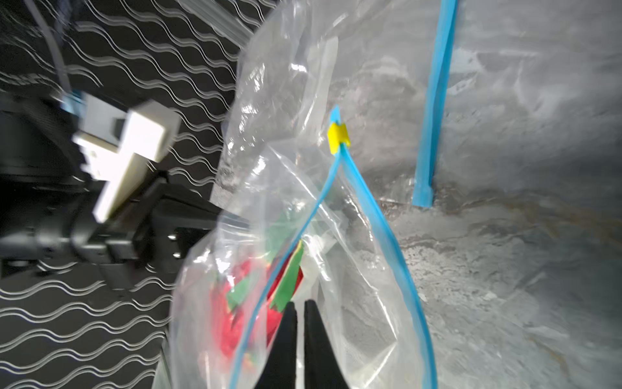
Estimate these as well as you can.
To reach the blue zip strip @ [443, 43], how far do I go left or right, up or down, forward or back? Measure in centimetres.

The fingertips need to go 12.5 centimetres to the right, 11.1 centimetres up and 16.6 centimetres forward.

